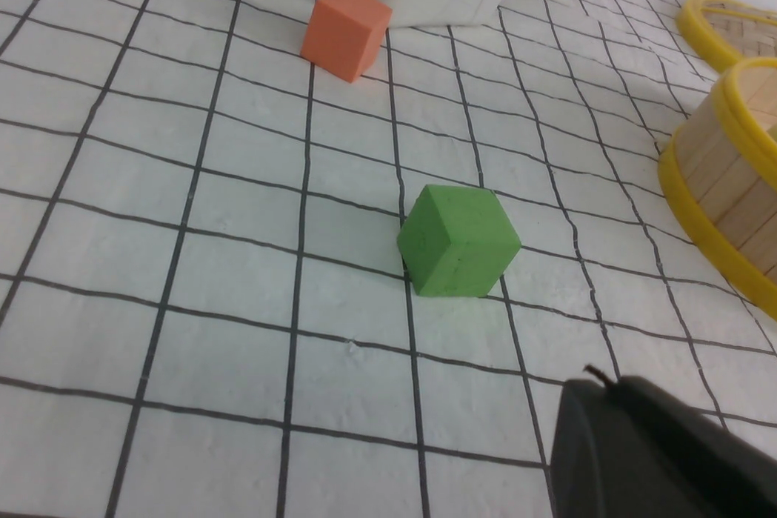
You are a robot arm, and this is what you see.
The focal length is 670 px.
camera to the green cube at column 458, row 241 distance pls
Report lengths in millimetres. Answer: 270 millimetres from the camera.
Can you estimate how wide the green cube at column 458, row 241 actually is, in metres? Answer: Somewhere near 0.055 metres.
